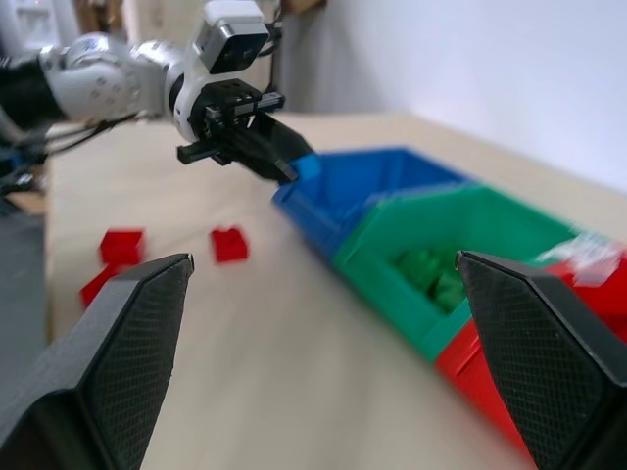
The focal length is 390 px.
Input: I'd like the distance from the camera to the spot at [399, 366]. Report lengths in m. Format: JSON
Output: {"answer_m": 0.264}
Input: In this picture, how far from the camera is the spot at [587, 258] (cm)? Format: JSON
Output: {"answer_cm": 27.6}
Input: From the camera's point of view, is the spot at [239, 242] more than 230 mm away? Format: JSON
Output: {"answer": true}
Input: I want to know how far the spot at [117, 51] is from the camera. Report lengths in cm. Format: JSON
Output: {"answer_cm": 32.7}
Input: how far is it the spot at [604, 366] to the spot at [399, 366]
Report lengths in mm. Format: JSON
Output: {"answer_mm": 220}
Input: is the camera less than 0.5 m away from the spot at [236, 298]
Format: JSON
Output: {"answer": true}
